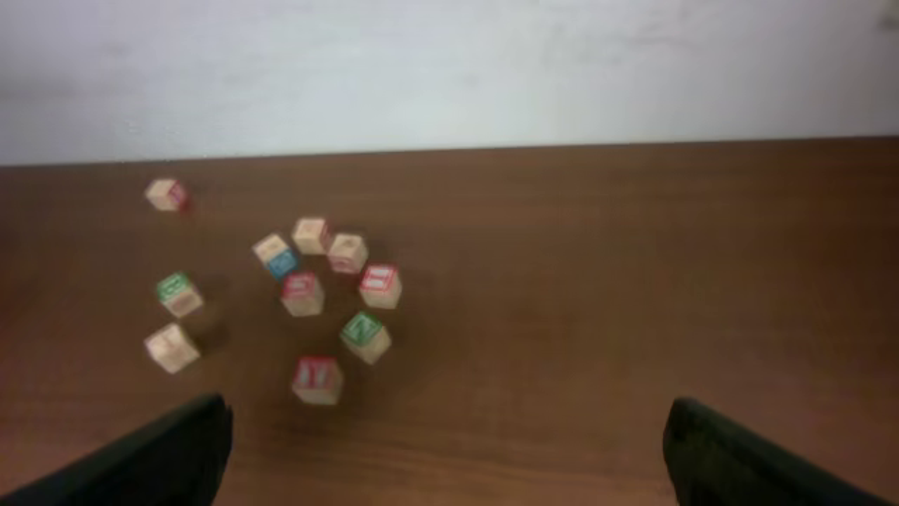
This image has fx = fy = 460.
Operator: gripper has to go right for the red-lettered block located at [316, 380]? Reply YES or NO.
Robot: NO
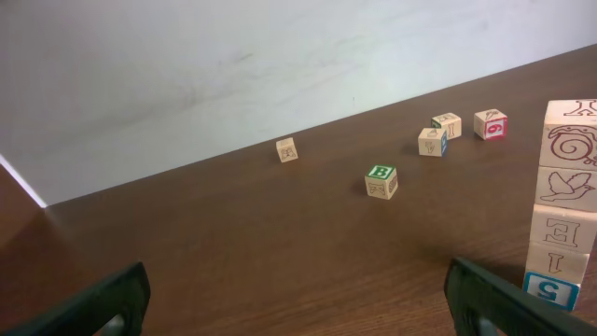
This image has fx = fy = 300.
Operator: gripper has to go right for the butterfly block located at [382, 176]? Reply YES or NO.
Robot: YES
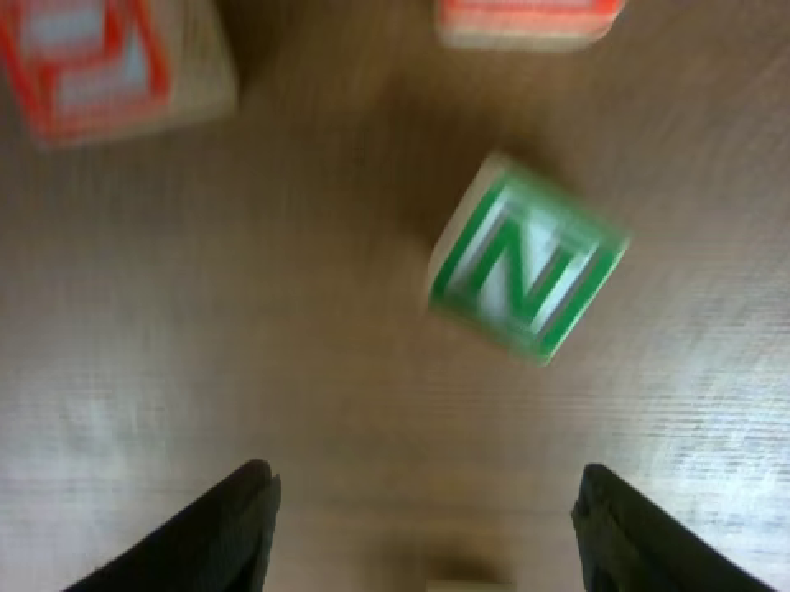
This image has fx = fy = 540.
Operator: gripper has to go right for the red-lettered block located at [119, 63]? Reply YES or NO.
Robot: NO
